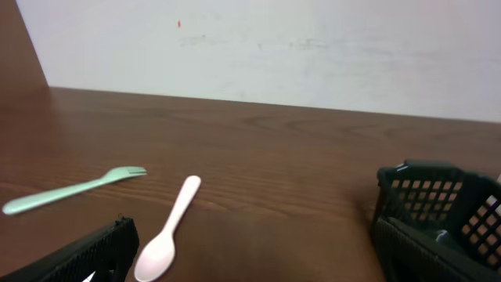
Estimate the distance between the camera and the dark basket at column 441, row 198. (Unit: cm)
Answer:
29.2 cm
Relative to the gripper, where exactly is the white spoon: left/right, above/below, ahead/behind? (Unit: cm)
Answer:
left 9.8 cm / down 14.9 cm / forward 10.8 cm
how far from the fork are the gripper tips right now
(Unit: cm)
Answer:
34.8 cm
